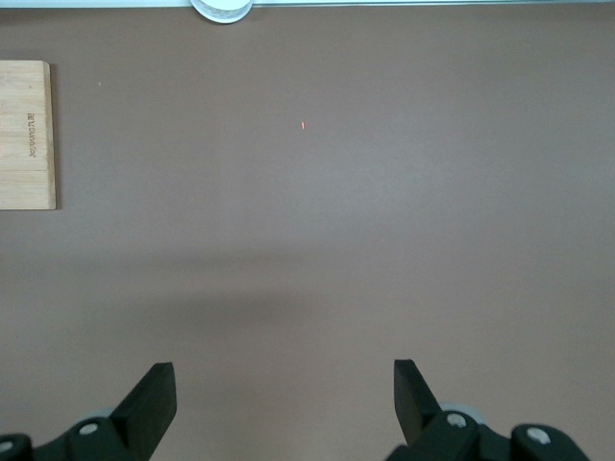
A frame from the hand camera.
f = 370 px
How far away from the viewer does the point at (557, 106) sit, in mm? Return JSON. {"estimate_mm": 618}
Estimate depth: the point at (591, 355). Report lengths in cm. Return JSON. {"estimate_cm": 63.5}
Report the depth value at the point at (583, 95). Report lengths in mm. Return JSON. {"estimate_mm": 617}
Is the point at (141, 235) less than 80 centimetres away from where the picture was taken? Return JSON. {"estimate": true}
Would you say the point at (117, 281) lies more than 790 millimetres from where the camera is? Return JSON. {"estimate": false}
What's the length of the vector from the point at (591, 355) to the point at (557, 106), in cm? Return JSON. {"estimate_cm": 43.1}
